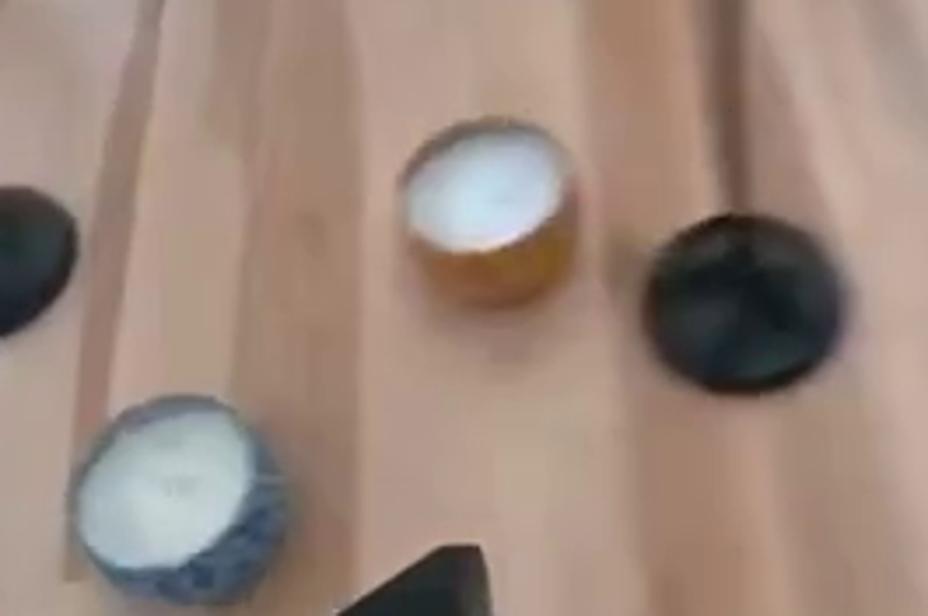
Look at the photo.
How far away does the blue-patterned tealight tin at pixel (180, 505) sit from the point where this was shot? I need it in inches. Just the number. 13.3
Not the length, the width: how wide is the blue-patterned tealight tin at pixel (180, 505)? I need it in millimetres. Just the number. 68
